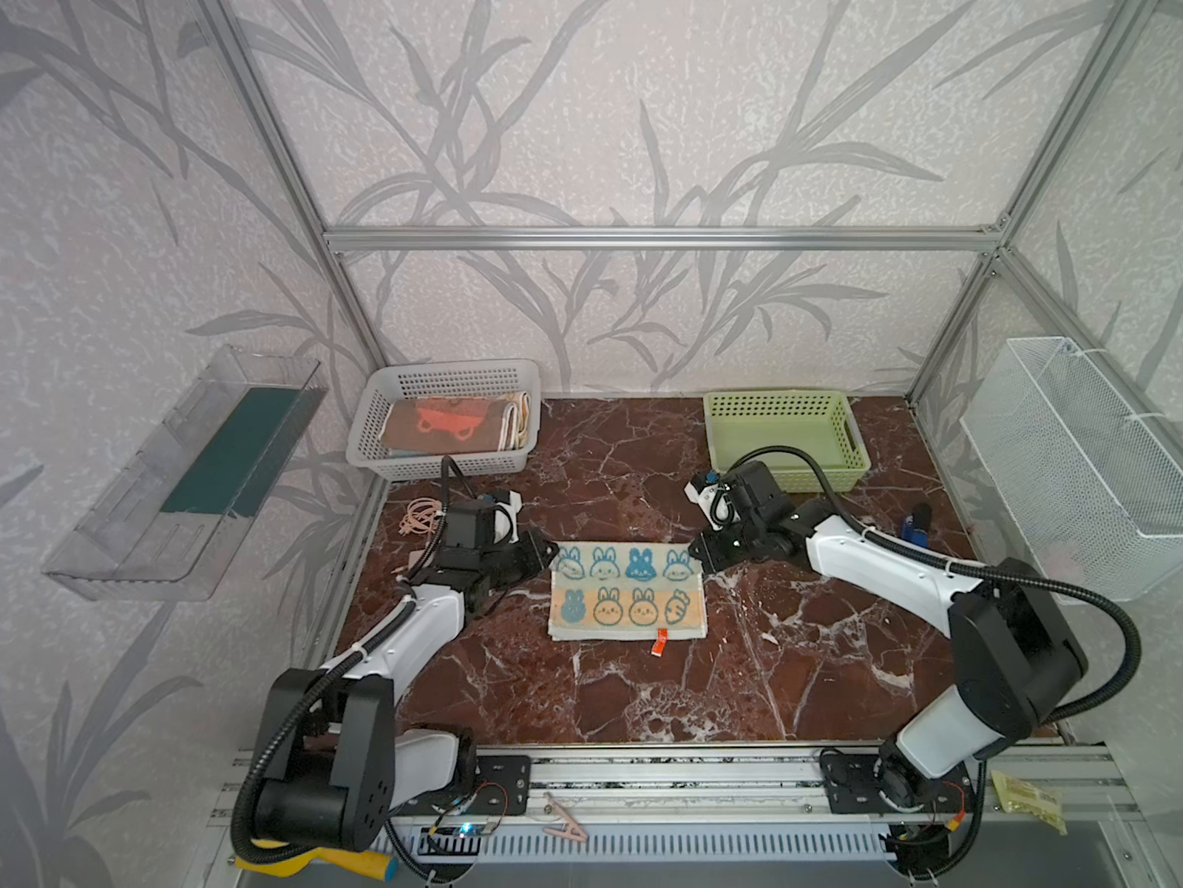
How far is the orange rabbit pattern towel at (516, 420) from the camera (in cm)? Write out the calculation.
Real size ≈ 12.3 cm
Edges: (513, 449), (518, 392)
Size in the image = √((518 - 513)² + (449 - 392)²) = 57 px
Focal length ≈ 540 px
Distance from the camera = focal length × real size / size in the image = 540 × 12.3 / 57 = 116.5 cm
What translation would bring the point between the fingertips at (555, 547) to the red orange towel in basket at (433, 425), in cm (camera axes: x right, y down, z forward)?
-27.8, -21.1, 20.8
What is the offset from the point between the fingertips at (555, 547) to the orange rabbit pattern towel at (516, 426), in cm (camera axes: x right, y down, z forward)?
-10.9, -20.8, 20.2
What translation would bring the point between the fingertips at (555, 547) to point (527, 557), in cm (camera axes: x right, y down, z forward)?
-2.7, -0.5, -10.0
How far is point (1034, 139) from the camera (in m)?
0.866
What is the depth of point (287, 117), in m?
0.831
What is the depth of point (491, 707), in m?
0.830
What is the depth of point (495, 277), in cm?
105.6
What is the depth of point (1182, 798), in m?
0.682
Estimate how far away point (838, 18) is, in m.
0.749
